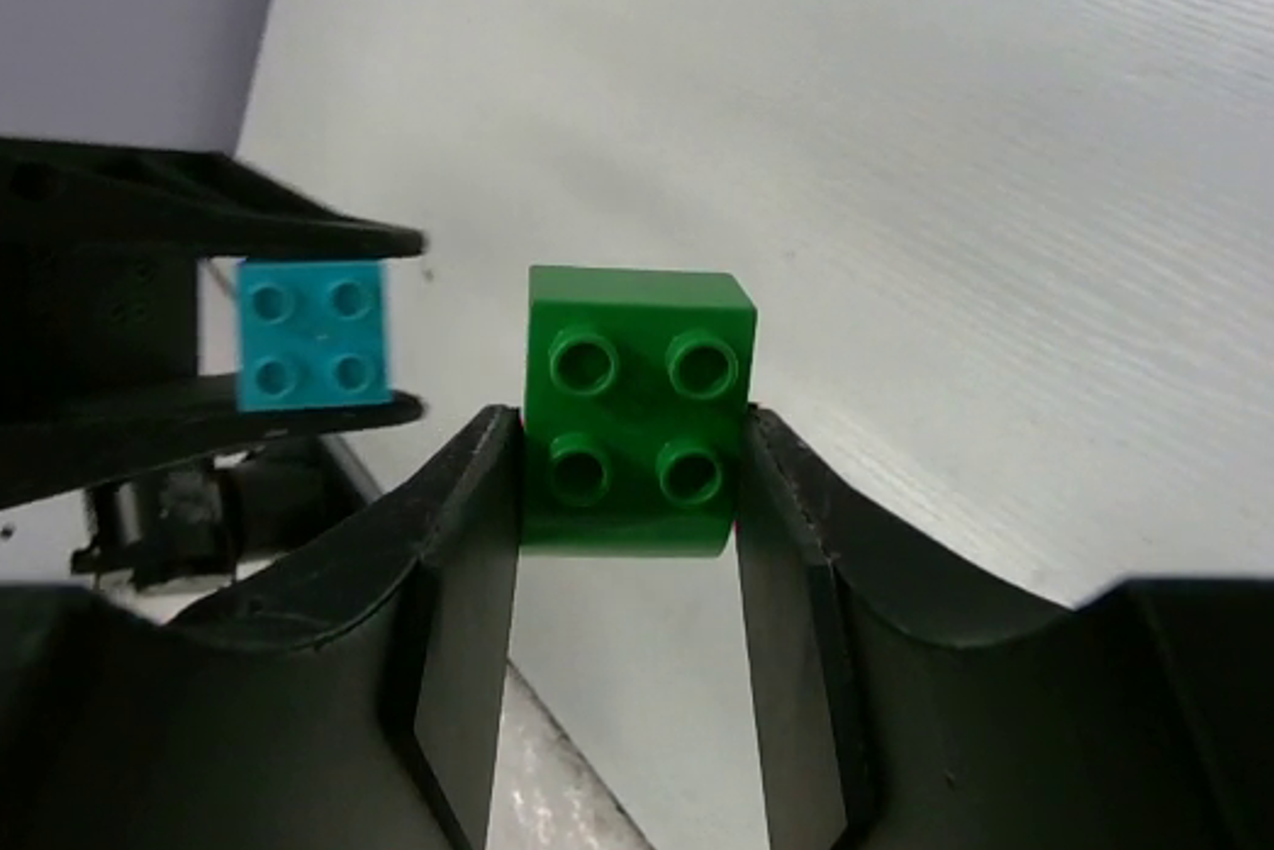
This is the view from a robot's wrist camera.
How far is the green brick seen at (639, 356) located from the small teal plastic four-stud brick seen at (313, 320) in millimeters?
The Euclidean distance from the green brick seen at (639, 356) to the small teal plastic four-stud brick seen at (313, 320) measures 106 mm.

Ranking the green brick seen at (639, 356) and the small teal plastic four-stud brick seen at (313, 320) by distance from the camera, which comes out farther?
For the green brick seen at (639, 356) versus the small teal plastic four-stud brick seen at (313, 320), the deeper object is the small teal plastic four-stud brick.

how wide the small teal plastic four-stud brick seen at (313, 320) is in millimeters?
Edge to edge, the small teal plastic four-stud brick seen at (313, 320) spans 30 mm.

